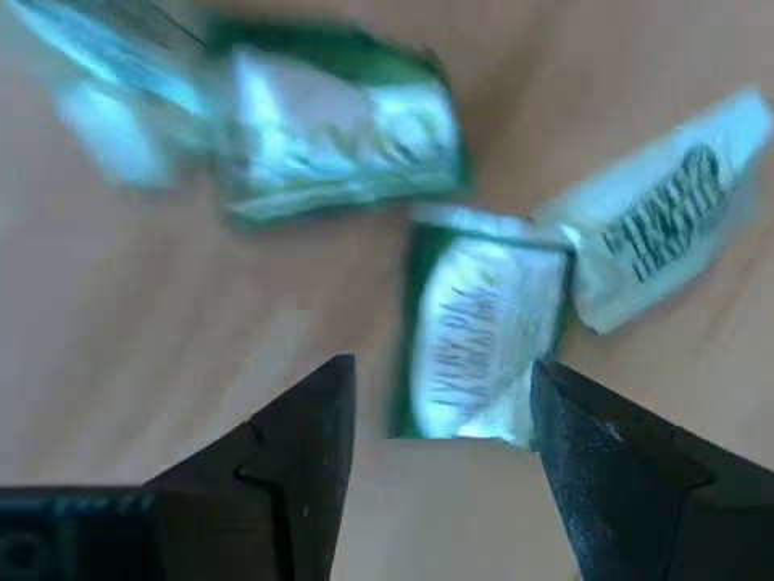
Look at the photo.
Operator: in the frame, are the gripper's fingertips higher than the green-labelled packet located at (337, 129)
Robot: No.
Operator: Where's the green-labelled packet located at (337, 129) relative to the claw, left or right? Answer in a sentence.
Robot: Relative to the gripper, the green-labelled packet located at (337, 129) is on the left.
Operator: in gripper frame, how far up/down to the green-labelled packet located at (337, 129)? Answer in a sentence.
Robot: The up/down offset of the green-labelled packet located at (337, 129) from the tool axis, in the gripper frame, is 5.1 cm up.
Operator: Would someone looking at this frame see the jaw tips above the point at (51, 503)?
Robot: Yes.
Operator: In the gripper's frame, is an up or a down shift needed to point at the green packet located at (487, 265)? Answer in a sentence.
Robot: In the gripper's own frame, pointing straight at the green packet located at (487, 265) requires the gripper to move up.
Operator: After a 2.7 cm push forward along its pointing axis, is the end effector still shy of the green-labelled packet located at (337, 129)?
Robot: No
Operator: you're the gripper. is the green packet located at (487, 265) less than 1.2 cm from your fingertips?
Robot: No
